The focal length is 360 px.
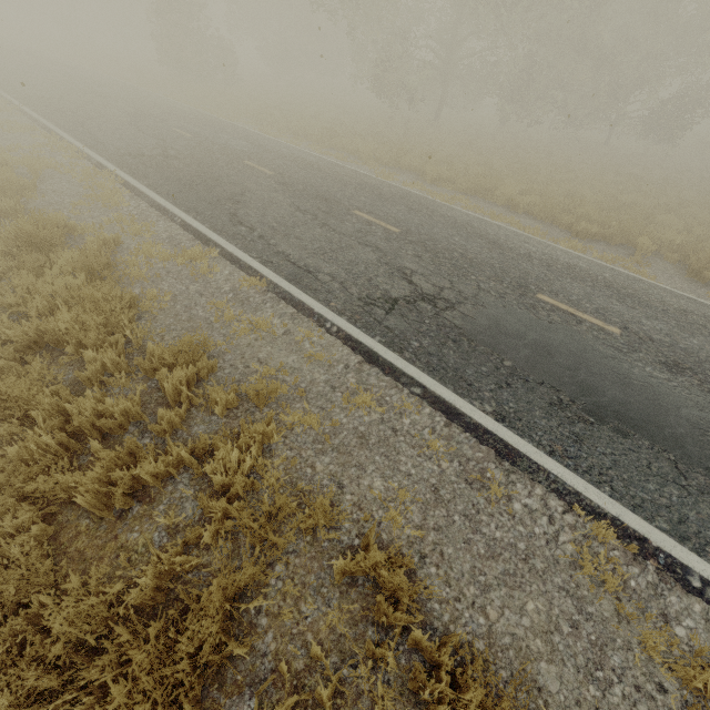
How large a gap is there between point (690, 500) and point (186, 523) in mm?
5202

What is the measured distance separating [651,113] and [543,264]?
77.4ft

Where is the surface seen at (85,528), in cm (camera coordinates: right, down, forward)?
(-241, 156, 319)

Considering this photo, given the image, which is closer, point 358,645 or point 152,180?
point 358,645

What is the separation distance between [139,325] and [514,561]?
5346 millimetres

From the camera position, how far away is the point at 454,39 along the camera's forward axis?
2194cm

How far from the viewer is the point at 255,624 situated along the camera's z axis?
9.03 ft

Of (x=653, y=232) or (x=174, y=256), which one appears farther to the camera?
(x=653, y=232)

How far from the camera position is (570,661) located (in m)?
2.80

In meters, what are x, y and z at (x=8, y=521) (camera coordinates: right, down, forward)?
(-2.93, 1.41, 3.00)

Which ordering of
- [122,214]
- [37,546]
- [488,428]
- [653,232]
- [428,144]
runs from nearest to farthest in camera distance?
[37,546]
[488,428]
[122,214]
[653,232]
[428,144]

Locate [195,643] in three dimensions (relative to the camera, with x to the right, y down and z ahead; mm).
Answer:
(-1071, 1945, 2389)

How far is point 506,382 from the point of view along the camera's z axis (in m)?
4.94

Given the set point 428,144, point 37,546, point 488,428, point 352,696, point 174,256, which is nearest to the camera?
point 352,696

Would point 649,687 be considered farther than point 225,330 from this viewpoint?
No

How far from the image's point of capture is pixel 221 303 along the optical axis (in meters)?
5.78

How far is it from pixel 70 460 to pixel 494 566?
4.29 meters

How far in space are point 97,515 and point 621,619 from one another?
476 centimetres

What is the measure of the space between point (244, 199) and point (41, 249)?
4.49 meters

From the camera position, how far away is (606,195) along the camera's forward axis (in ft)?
48.5

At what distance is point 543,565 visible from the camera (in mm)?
3338

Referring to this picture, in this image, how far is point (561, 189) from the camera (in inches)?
589

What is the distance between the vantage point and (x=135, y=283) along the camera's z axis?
602 centimetres
